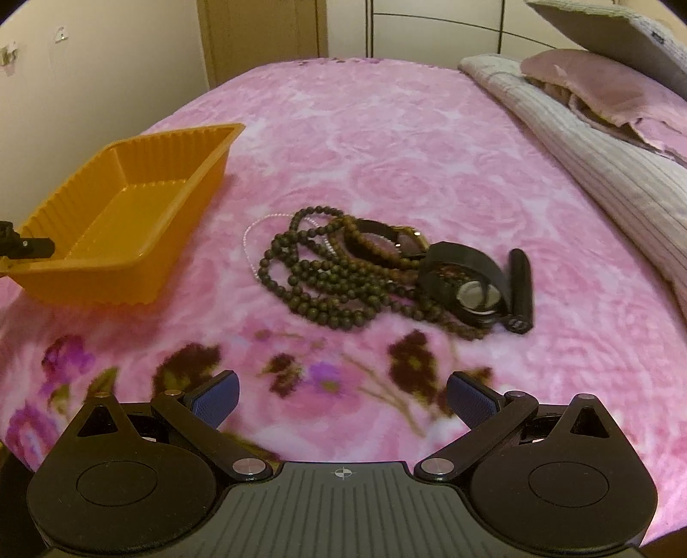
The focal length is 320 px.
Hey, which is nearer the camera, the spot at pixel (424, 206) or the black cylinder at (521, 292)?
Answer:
The black cylinder at (521, 292)
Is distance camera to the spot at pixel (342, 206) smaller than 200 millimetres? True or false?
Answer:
False
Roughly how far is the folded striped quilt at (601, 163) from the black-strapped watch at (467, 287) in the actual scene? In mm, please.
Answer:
335 millimetres
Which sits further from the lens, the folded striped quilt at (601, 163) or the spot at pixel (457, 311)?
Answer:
The folded striped quilt at (601, 163)
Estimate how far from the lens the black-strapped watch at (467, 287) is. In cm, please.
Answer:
21.4 centimetres
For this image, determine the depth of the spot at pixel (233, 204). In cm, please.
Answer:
30.7 centimetres
